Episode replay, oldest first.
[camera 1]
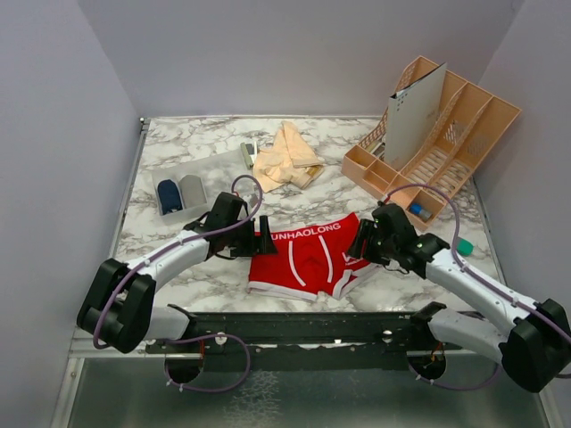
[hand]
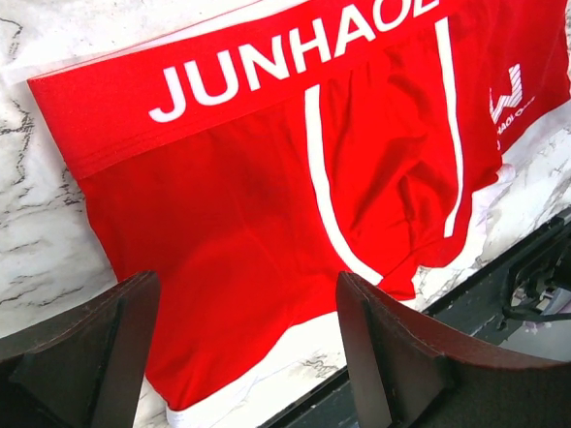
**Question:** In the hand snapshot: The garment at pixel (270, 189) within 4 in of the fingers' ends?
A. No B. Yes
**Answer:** B.

